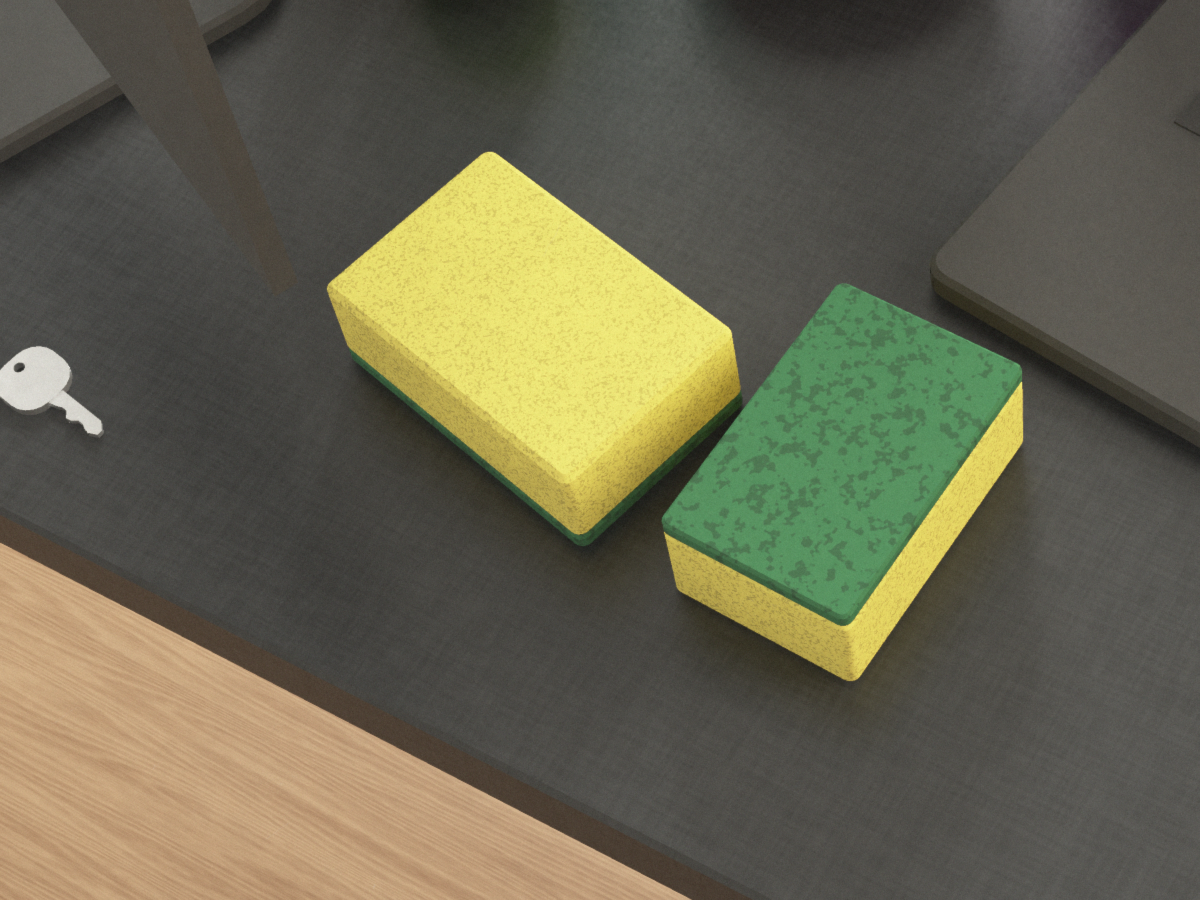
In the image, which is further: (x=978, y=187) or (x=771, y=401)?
(x=978, y=187)

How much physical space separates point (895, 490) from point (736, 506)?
0.046m

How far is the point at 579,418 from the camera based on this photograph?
83.0cm

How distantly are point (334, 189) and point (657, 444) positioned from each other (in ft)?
0.547

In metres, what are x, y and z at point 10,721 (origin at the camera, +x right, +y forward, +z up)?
(-0.359, 1.702, -0.165)

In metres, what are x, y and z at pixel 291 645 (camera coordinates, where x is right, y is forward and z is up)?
(-0.094, 0.847, -0.059)

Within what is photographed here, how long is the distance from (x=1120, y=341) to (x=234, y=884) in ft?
2.963

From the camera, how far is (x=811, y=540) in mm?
795

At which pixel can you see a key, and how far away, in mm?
[43, 387], 909 mm

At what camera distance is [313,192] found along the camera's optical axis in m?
0.941

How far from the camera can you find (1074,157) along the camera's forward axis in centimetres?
89.1

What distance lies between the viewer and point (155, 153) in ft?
3.148

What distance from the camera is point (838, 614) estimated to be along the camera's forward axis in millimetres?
782

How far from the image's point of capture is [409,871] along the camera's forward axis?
161.3 centimetres

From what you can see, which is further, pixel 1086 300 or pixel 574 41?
pixel 574 41

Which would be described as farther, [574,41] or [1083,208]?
[574,41]

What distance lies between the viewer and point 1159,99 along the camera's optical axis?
89.8 cm

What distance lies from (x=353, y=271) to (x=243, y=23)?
0.507ft
